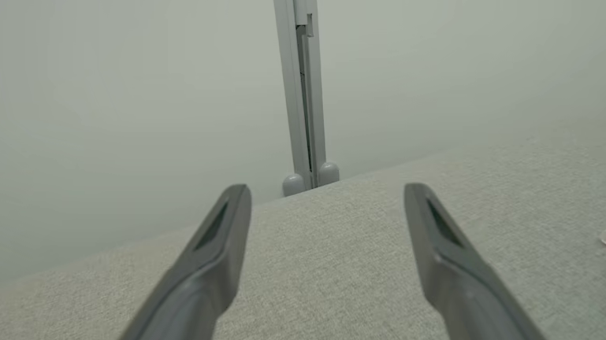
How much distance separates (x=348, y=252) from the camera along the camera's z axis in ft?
0.944

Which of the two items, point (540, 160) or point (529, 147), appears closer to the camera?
point (540, 160)

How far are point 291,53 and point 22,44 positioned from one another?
0.346 m

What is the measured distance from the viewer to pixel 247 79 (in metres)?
0.600

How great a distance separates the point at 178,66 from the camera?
21.96 inches

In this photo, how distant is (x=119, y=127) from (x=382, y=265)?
0.446m

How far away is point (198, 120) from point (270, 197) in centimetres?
18.8

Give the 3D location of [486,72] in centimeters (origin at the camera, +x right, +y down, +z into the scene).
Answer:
(37.8, -20.2, 76.5)

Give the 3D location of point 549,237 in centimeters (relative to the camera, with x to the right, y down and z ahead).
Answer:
(18.6, 5.1, 27.5)

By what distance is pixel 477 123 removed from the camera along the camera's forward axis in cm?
81.5

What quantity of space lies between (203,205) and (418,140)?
17.11 inches

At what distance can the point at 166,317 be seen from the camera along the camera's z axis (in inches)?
2.63

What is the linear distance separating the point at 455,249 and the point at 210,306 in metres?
0.051

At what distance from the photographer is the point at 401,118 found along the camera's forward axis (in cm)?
74.3

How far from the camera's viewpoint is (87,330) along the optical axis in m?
0.253

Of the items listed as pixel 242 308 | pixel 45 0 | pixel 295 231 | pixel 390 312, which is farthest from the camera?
pixel 45 0

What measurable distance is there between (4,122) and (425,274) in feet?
1.935

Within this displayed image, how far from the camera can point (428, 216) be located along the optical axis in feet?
0.294

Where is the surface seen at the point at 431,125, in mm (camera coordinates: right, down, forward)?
(264, -90, 774)

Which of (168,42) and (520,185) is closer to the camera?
(520,185)

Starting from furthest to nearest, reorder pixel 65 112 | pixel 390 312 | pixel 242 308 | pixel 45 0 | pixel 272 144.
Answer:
pixel 272 144 > pixel 65 112 > pixel 45 0 > pixel 242 308 > pixel 390 312

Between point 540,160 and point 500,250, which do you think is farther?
point 540,160

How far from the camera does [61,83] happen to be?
513 mm
